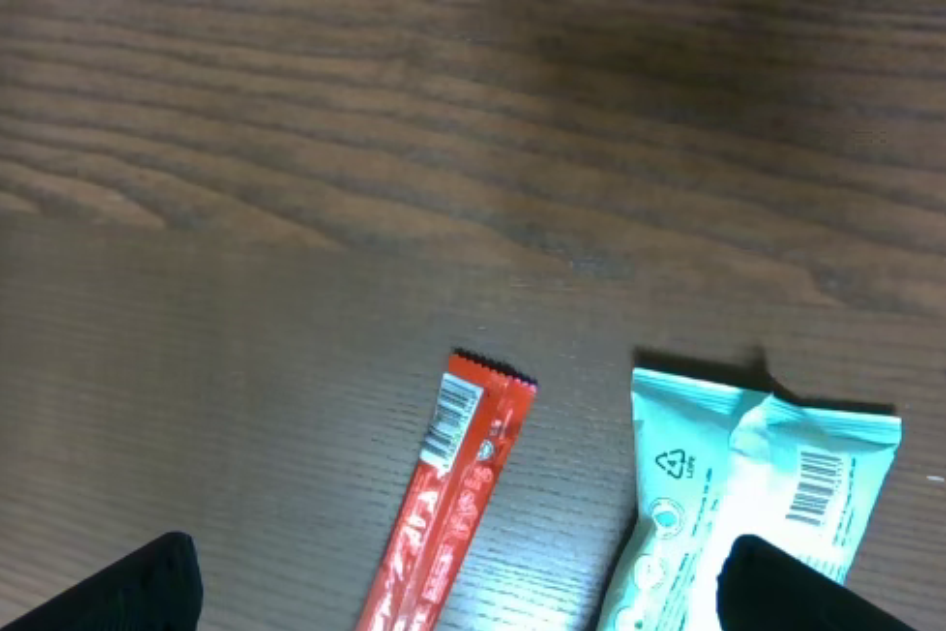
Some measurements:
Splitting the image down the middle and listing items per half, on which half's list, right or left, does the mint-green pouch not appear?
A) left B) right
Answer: A
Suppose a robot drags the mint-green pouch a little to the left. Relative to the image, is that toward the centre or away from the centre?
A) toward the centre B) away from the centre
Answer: A
